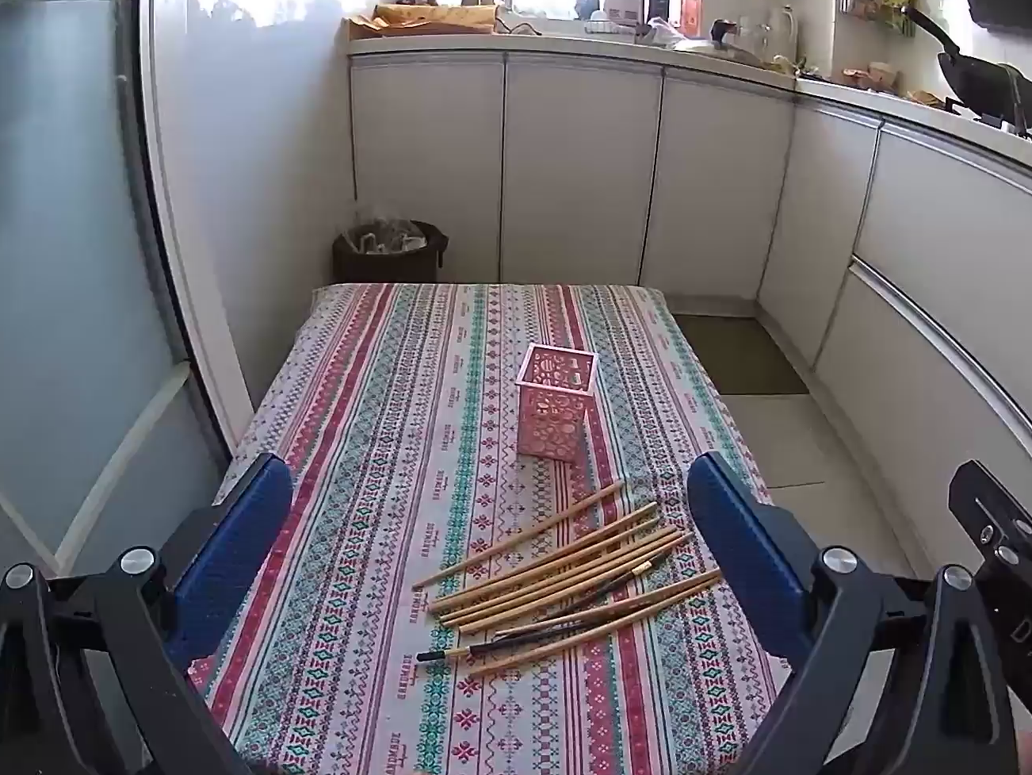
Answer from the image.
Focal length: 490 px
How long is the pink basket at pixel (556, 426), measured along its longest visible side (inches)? 4.7 inches
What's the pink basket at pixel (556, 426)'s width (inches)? 2.7 inches
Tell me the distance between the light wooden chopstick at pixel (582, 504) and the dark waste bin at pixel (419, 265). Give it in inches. 30.0 inches
